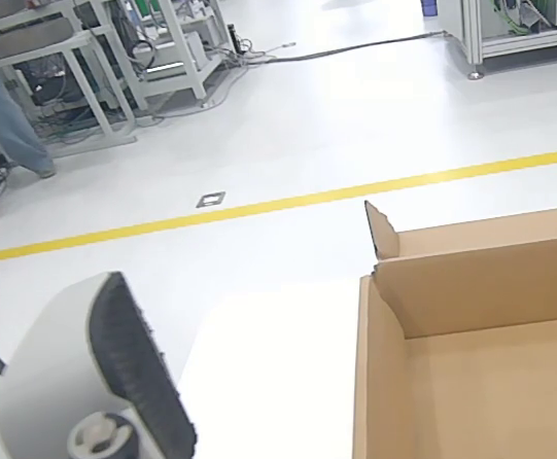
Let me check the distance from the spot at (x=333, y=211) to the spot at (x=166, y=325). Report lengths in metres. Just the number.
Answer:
0.80
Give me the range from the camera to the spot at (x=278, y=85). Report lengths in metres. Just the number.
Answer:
3.68
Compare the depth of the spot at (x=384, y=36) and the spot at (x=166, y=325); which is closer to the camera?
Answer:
spot at (x=166, y=325)
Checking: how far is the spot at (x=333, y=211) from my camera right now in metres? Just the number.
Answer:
2.10
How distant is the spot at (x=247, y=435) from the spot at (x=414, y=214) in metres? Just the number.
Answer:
1.67
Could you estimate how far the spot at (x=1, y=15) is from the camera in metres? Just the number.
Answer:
3.98
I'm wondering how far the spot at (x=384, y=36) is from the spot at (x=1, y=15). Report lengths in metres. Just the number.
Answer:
2.77
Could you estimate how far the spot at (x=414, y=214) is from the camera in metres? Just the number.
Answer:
1.92
